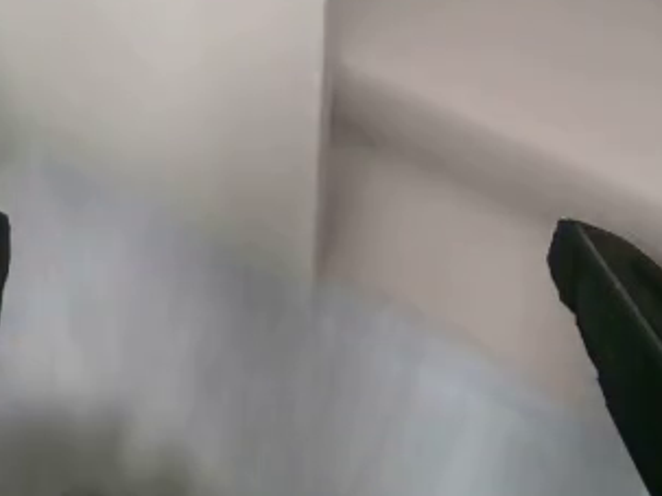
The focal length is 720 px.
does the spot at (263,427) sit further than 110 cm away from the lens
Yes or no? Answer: No.
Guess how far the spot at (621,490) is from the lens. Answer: About 59.2 cm.
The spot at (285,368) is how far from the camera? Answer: About 62.4 cm.
